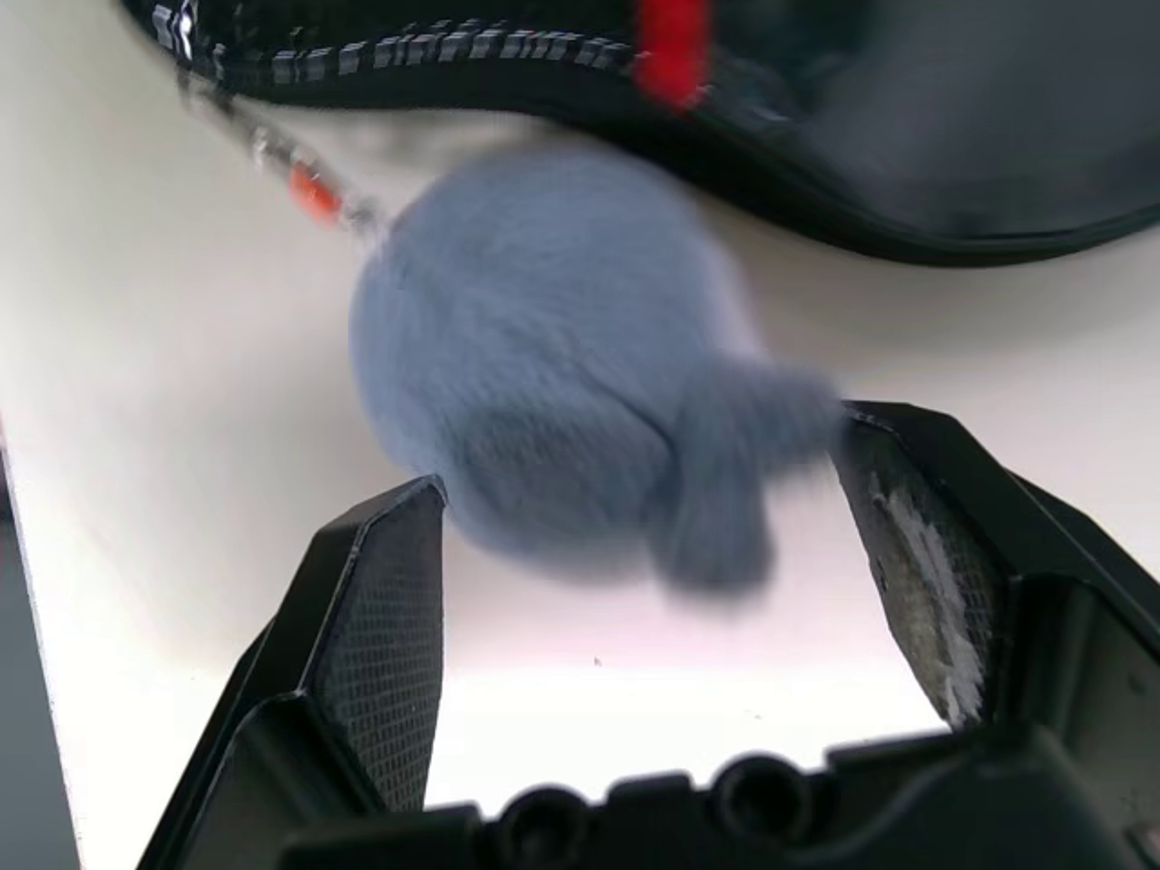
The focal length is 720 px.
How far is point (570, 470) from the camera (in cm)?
9.9
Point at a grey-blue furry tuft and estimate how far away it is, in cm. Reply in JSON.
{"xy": [546, 367], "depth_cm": 9.8}
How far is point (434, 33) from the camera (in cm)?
13.2
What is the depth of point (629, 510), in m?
0.099
